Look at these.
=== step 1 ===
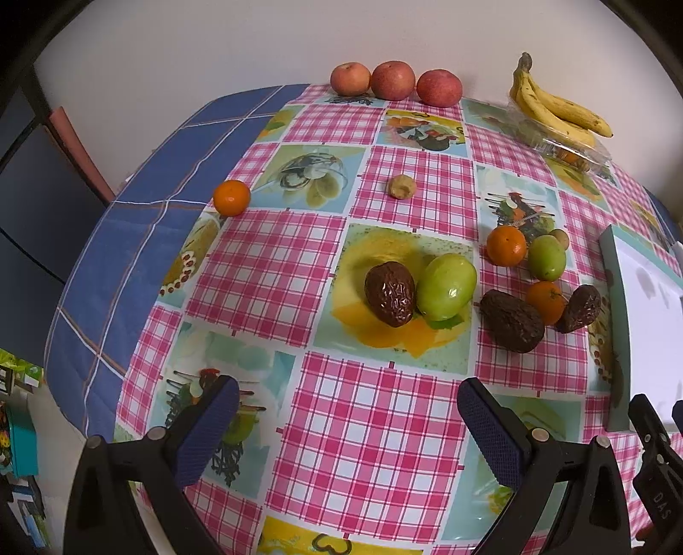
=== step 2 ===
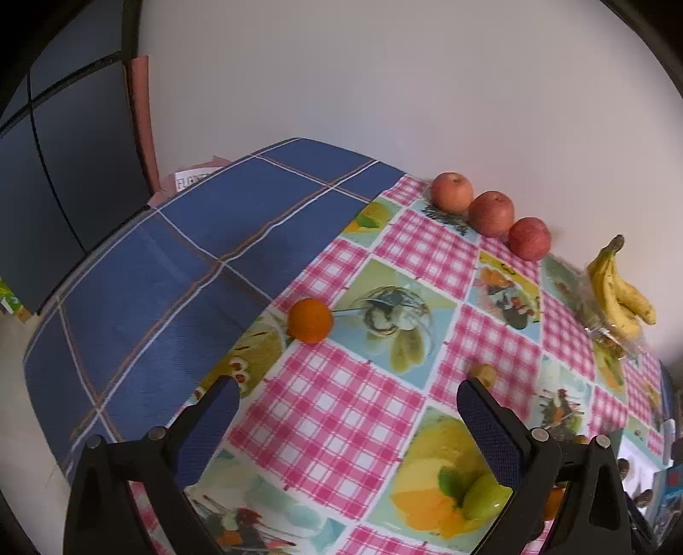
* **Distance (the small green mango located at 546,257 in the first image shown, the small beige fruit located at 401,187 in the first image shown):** 14 centimetres
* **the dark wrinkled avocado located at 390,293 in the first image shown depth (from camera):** 17 centimetres
